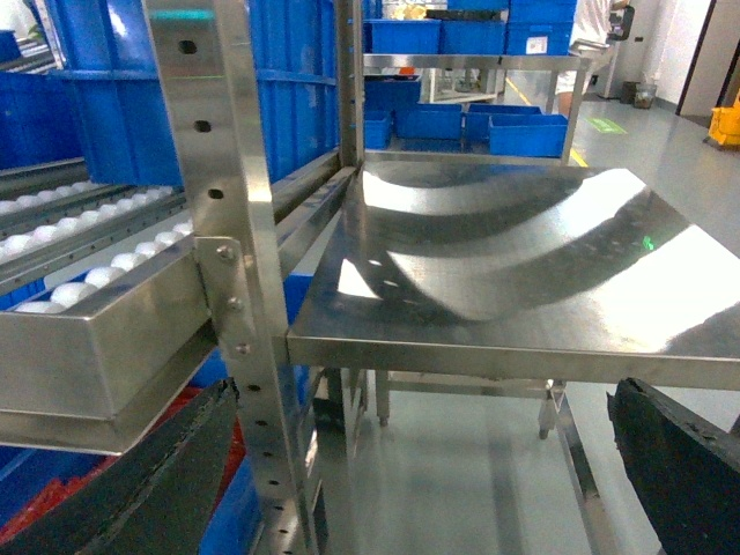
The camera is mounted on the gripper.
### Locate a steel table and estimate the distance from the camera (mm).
520,279, 560 mm

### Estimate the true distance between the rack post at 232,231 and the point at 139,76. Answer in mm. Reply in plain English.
About 461 mm apart.

